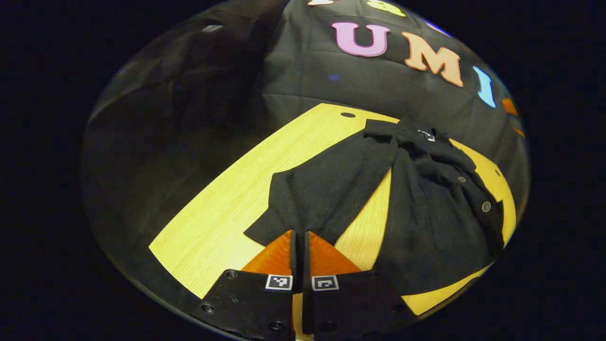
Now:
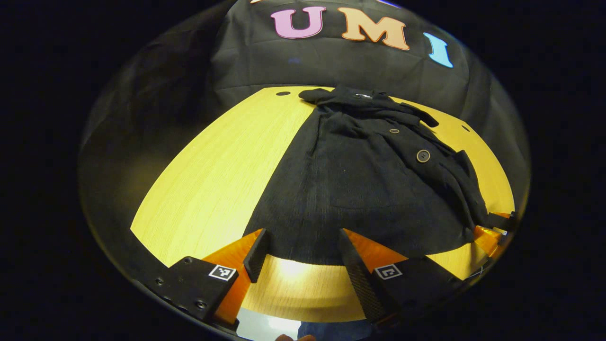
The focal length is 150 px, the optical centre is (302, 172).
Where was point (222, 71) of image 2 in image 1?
[274, 74]
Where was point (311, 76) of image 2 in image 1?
[366, 99]
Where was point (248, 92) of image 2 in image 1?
[299, 104]
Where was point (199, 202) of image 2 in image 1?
hidden
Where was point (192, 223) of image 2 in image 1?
hidden
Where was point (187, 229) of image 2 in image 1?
hidden
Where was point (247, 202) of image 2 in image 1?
[367, 253]
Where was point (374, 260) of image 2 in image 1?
on the gripper
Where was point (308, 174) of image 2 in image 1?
[418, 222]
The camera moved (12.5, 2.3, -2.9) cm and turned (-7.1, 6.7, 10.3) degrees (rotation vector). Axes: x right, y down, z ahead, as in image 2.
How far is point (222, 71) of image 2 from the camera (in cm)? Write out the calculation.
Same point in image 1: (274, 74)
Lens distortion: too large to triangulate
Depth by eye: about 59.0 cm
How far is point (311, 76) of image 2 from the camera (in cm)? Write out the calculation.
Same point in image 1: (366, 99)
Lens distortion: too large to triangulate
Depth by eye: about 61.6 cm
